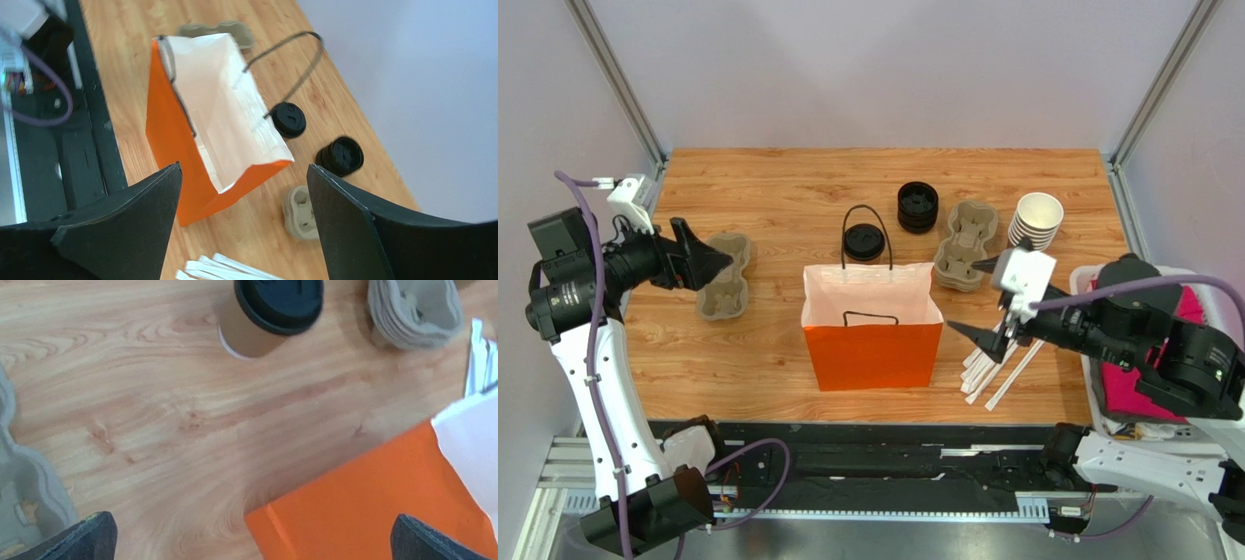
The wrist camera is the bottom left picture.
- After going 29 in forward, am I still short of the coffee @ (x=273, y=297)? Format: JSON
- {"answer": false}
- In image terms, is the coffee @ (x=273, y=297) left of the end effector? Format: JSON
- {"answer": false}
